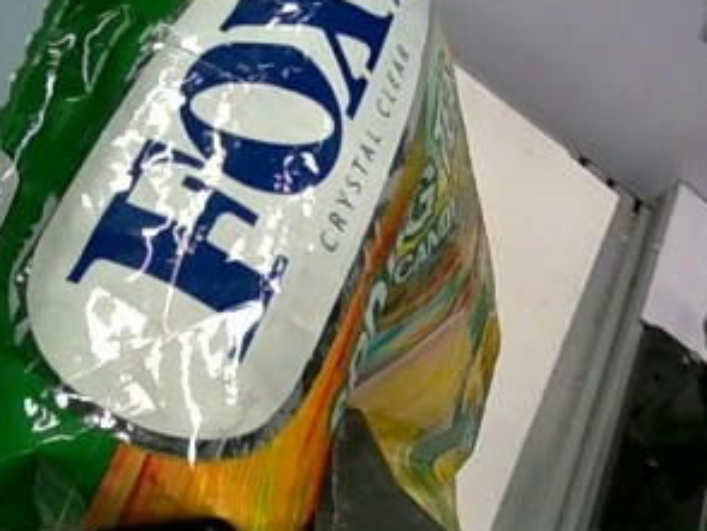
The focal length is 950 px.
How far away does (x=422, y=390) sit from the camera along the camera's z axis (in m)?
0.172

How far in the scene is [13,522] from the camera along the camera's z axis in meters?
0.090

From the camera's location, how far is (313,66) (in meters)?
0.110

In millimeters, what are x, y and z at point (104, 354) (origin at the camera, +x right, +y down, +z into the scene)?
(-24, 9, 90)

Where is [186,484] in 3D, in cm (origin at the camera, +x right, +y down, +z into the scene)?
(-1.6, 2.1, 8.8)

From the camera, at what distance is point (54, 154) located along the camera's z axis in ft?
0.328

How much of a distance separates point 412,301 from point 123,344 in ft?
0.208

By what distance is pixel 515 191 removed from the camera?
701 millimetres

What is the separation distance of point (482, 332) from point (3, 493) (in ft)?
0.395

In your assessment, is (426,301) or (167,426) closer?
(167,426)

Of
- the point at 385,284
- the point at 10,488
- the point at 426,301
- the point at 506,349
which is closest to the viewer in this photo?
the point at 10,488

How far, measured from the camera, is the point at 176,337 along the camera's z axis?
0.092 meters

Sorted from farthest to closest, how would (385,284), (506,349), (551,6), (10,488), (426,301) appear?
(551,6) → (506,349) → (426,301) → (385,284) → (10,488)

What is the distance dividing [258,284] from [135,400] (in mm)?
18

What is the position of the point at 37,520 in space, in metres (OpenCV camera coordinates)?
(-0.031, 0.025, 0.090)

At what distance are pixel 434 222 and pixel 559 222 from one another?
22.99 inches

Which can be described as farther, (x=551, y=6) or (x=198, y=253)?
(x=551, y=6)

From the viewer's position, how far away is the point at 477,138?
2.346 feet

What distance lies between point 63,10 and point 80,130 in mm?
17

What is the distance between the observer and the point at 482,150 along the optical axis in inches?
27.97

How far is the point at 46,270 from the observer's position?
9.3cm

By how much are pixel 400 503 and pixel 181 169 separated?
0.139 ft

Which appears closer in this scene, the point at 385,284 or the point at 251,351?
the point at 251,351
